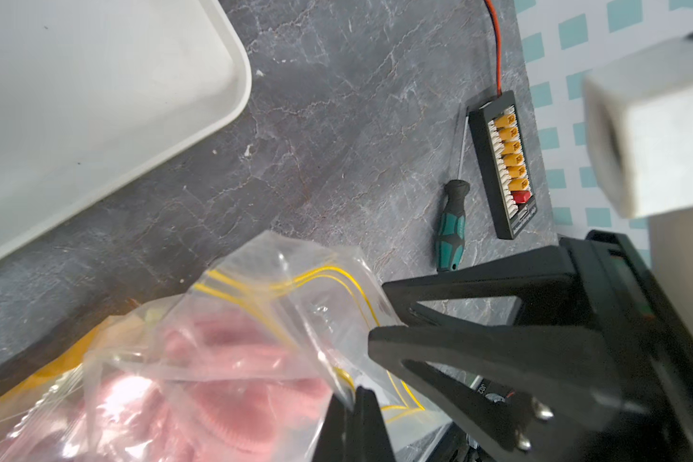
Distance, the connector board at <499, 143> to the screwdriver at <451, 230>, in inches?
4.6 in

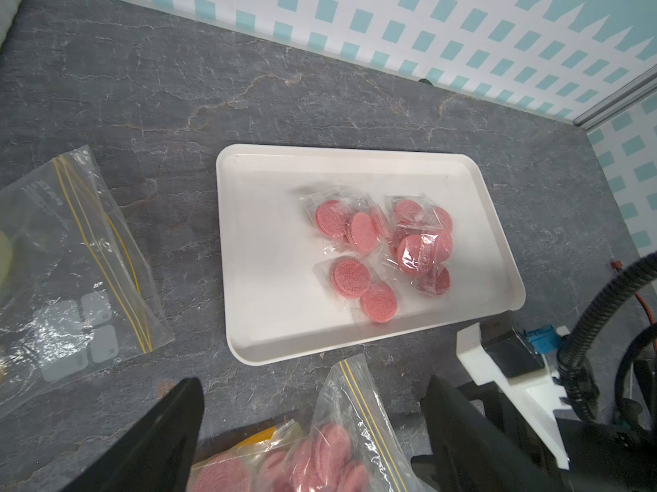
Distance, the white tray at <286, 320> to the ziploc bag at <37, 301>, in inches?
8.6 in

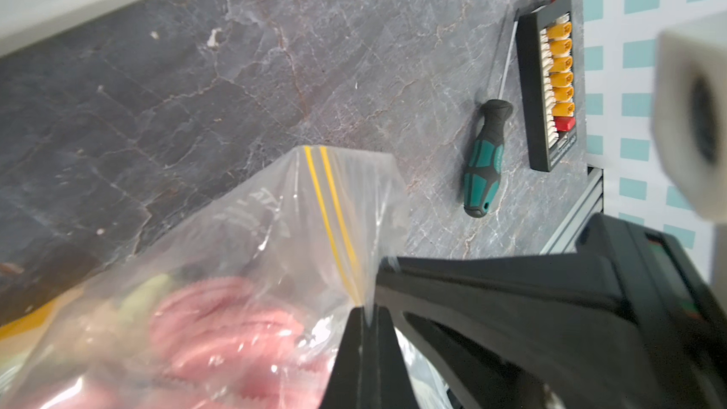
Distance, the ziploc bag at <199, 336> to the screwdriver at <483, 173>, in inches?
7.6 in

